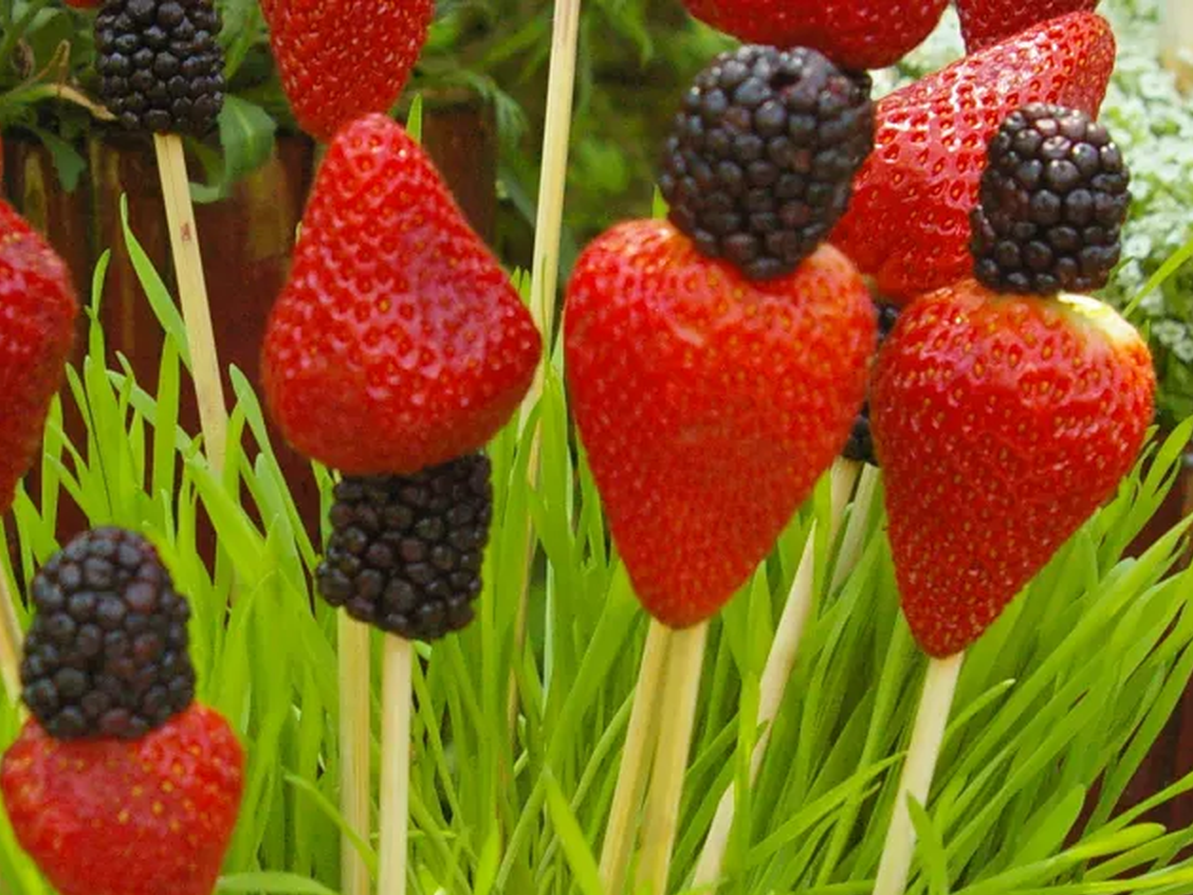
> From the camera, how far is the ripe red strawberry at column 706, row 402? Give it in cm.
~39.1 cm
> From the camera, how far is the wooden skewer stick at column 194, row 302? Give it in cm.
~48.9 cm
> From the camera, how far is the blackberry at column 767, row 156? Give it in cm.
~37.8 cm
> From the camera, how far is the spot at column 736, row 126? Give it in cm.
~37.9 cm
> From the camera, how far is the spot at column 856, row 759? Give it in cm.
~54.9 cm
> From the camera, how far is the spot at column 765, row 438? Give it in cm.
~39.4 cm
